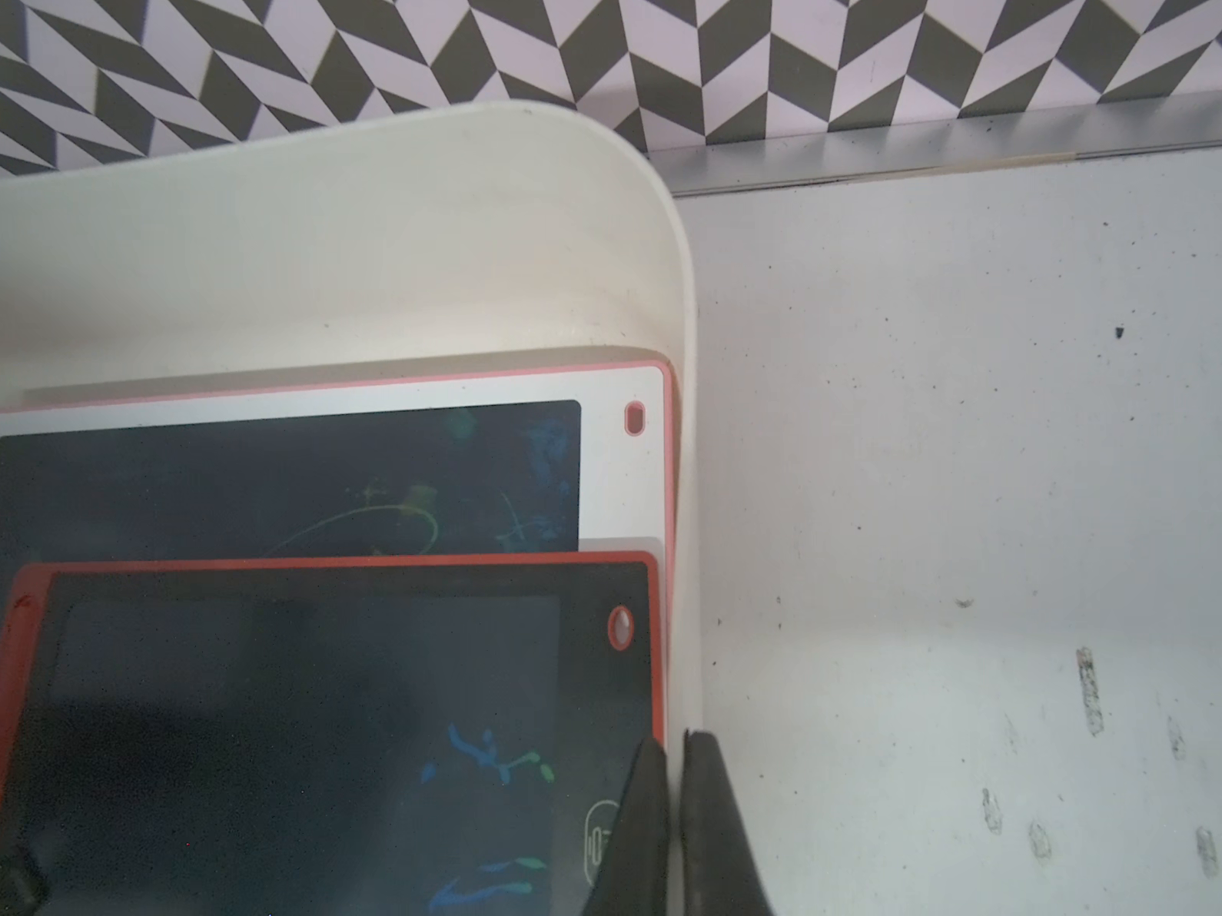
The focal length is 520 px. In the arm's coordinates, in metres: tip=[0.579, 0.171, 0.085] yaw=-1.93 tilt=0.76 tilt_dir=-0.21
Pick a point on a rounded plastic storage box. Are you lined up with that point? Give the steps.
Rounded plastic storage box: pixel (349, 233)
Where the gripper would land if it went straight down: (663, 704)
Error right in the picture ≈ -0.071 m
Error up in the picture ≈ 0.110 m
Picture right, in the arm's axes = (cos(yaw), sin(yaw)) = (cos(-1.93), sin(-1.93)) = (-0.352, -0.936)
Picture up, in the arm's axes = (-sin(yaw), cos(yaw)) = (0.936, -0.352)
Move = error right × picture right + error up × picture up = -0.071 × (-0.352, -0.936) + 0.110 × (0.936, -0.352) = (0.128, 0.028) m
Target = tip + move = (0.579, 0.171) + (0.128, 0.028) = (0.707, 0.199) m
Distance to move = √(0.128² + 0.028²) = 0.131 m
Lined up (within 0.02 m)? 0.131 ≥ 0.02, so no
